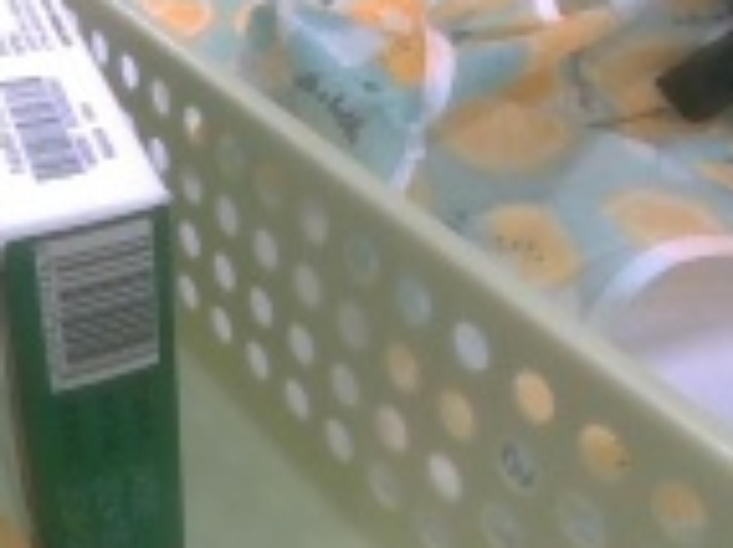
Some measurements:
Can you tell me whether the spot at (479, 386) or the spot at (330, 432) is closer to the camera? the spot at (479, 386)
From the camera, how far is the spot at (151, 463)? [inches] 8.4in
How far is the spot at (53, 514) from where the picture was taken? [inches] 8.2in
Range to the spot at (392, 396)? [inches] 8.6in
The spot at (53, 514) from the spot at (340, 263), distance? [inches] 2.7in
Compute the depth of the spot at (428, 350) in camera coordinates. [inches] 8.1in
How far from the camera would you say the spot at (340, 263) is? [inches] 8.6in
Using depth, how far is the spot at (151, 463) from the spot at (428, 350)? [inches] 2.2in
